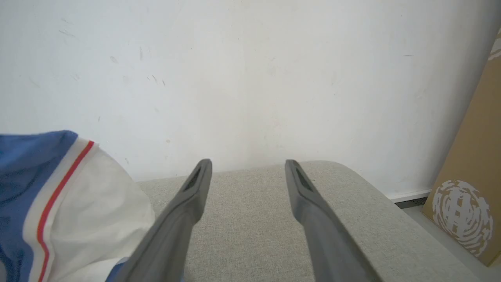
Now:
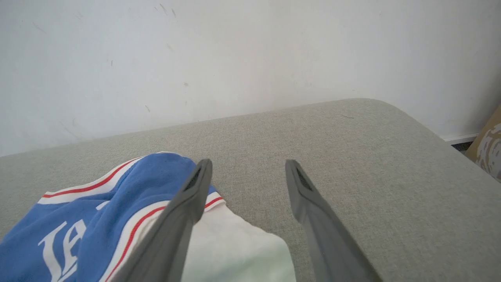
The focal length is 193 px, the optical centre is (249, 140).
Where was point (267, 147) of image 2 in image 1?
[238, 207]
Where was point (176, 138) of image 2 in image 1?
[152, 195]
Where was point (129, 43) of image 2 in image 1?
[119, 103]
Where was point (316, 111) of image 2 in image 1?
[283, 172]
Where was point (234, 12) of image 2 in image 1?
[216, 86]
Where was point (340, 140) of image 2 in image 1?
hidden
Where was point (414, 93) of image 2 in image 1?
[370, 155]
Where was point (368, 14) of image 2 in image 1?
[325, 93]
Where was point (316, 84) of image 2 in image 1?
[286, 145]
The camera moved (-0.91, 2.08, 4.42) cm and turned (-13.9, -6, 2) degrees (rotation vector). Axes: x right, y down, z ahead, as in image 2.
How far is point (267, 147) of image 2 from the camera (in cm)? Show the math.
In image 1: (238, 207)
Lens distortion: small
With the camera's turn undone = (238, 207) rotated by (13.9, 6, -2) degrees = (260, 158)
Parallax in y = 158 - 147 = 11 px
Pixels from centre = 158 - 140 = 18 px
Depth = (focal length · move down - pixels from centre · move ahead) / parallax = (193 · 2.08 - 18 · 4.42) / 11 = (401.44 - 79.56) / 11 = 321.88 / 11 = 29.3 cm
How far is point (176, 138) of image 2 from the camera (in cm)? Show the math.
In image 1: (152, 195)
Lens distortion: small
With the camera's turn undone = (152, 195) rotated by (13.9, 6, -2) degrees = (180, 148)
Parallax in y = 148 - 138 = 10 px
Pixels from centre = 148 - 140 = 8 px
Depth = (focal length · move down - pixels from centre · move ahead) / parallax = (193 · 2.08 - 8 · 4.42) / 10 = (401.44 - 35.36) / 10 = 366.08 / 10 = 36.6 cm
